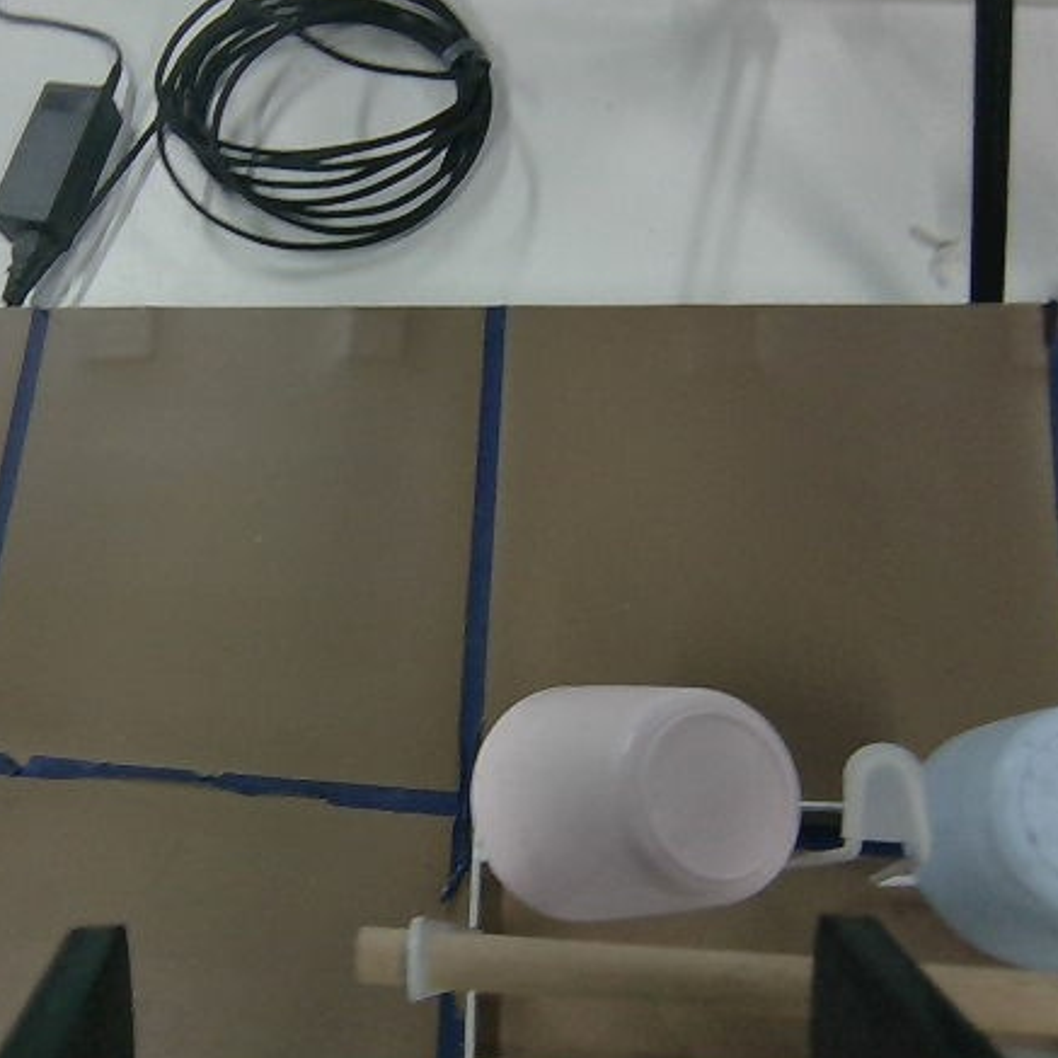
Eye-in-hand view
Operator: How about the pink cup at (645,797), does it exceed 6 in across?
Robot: no
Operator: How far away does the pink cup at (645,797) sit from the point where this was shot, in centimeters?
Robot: 29.8 cm.
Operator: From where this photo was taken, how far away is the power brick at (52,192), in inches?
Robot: The depth is 26.6 in.
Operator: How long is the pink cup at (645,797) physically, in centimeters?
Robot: 9.9 cm.
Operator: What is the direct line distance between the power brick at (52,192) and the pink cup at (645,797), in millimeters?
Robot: Roughly 540 mm.
